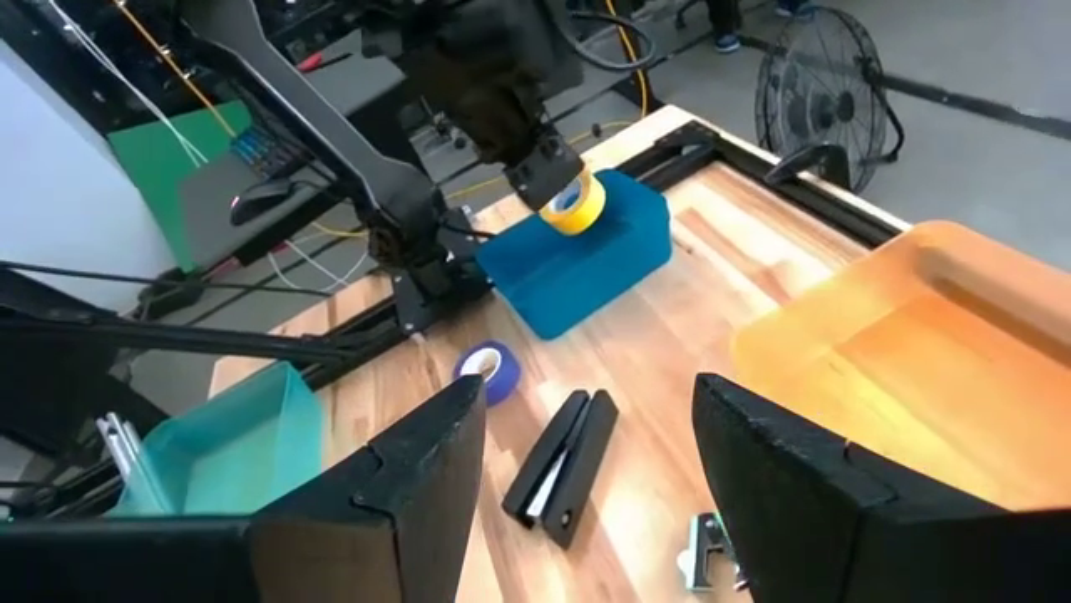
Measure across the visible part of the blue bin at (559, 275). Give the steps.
Real size ~ 18.3 cm
Edge pixels: (507, 299), (661, 196)
Apparent size = sqrt((661 - 507)**2 + (299 - 196)**2) = 185 px
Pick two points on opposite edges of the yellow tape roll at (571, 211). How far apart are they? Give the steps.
Real size ~ 5.7 cm
Edge pixels: (553, 228), (601, 185)
Apparent size = sqrt((601 - 553)**2 + (228 - 185)**2) = 64 px
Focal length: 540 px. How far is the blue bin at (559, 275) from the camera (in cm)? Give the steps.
Depth = focal length * real size / apparent size = 540 * 18.3 / 185 = 53.4 cm
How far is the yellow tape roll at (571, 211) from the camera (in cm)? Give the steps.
Depth = focal length * real size / apparent size = 540 * 5.7 / 64 = 48.1 cm
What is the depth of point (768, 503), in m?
0.078
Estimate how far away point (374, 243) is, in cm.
60.7
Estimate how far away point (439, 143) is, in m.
3.080
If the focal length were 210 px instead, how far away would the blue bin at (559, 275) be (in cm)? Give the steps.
Depth = focal length * real size / apparent size = 210 * 18.3 / 185 = 20.8 cm
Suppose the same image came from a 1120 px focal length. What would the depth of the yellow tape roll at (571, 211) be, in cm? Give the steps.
Depth = focal length * real size / apparent size = 1120 * 5.7 / 64 = 99.8 cm
